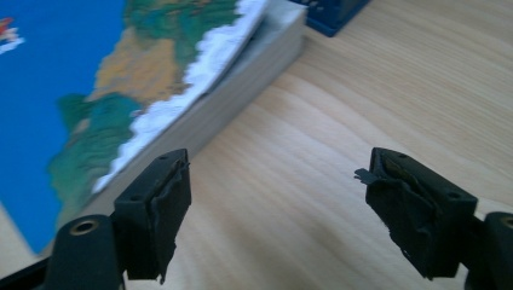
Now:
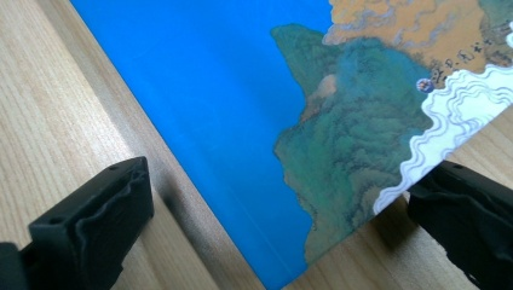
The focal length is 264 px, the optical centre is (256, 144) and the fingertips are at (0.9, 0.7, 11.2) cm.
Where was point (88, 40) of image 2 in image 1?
out of view
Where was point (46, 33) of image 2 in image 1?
out of view
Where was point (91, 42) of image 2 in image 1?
out of view
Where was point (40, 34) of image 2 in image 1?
out of view
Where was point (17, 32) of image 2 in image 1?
out of view
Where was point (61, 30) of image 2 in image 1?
out of view
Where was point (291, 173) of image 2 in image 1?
[54, 179]
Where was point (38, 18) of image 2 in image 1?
out of view
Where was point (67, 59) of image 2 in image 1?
out of view
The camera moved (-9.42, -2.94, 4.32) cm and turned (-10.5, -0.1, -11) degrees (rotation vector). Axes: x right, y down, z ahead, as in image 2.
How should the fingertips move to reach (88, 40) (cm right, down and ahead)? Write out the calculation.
Match in image 1: out of view, so can't triangulate
Estimated depth ≈ 12.1 cm
Right of the camera = (x - centre x) × depth / focal length = (88 - 256) × 12.1 / 264 = -7.7 cm
Down from the camera = (y - centre y) × depth / focal length = (40 - 144) × 12.1 / 264 = -4.8 cm
Offset = (right, down, depth) - fingertips = (-7.7, -4.8, 12.1) - (0.9, 0.7, 11.2) = (-8.6, -5.5, 0.9) cm
Would closing now pinch that exact spot? no
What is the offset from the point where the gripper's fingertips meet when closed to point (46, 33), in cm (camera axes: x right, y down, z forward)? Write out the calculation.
Match in image 1: out of view, so can't triangulate
Estimated depth ≈ 12.2 cm
Right of the camera = (x - centre x) × depth / focal length = (46 - 256) × 12.2 / 264 = -9.7 cm
Down from the camera = (y - centre y) × depth / focal length = (33 - 144) × 12.2 / 264 = -5.1 cm
Offset = (right, down, depth) - fingertips = (-9.7, -5.1, 12.2) - (0.9, 0.7, 11.2) = (-10.6, -5.8, 1.0) cm
Would closing now pinch that exact spot? no
